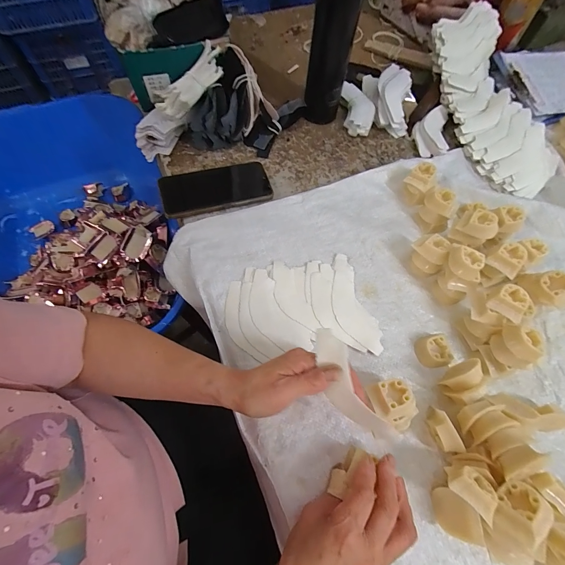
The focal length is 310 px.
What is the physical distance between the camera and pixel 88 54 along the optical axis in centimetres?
137.7

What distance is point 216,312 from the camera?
0.386 meters

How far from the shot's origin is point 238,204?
0.460m

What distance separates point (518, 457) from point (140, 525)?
1.128 ft

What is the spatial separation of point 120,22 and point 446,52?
0.551 metres

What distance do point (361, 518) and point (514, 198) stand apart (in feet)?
1.606

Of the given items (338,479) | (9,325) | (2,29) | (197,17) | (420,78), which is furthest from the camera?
(2,29)

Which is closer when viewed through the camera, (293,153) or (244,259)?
(244,259)

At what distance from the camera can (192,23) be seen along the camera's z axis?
0.465 metres

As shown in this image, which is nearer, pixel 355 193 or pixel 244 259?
pixel 244 259

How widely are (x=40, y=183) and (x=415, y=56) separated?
89.3 cm

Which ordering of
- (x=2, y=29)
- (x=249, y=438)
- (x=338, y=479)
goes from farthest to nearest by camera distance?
(x=2, y=29) > (x=249, y=438) > (x=338, y=479)

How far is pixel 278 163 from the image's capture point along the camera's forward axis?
51.0 centimetres

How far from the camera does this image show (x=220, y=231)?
43.5 centimetres

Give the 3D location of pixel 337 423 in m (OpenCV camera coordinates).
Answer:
(0.061, 0.157, 0.338)

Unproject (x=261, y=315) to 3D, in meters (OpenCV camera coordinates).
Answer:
(-0.026, 0.041, 0.382)

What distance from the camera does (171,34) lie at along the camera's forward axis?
18.38 inches

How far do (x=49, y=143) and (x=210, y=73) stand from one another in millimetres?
467

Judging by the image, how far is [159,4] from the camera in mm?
455

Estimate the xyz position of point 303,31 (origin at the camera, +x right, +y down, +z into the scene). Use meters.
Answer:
(0.048, -0.580, 0.705)

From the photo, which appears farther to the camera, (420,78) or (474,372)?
(420,78)

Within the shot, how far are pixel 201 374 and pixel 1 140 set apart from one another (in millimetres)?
756

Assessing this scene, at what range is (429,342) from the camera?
0.369 meters
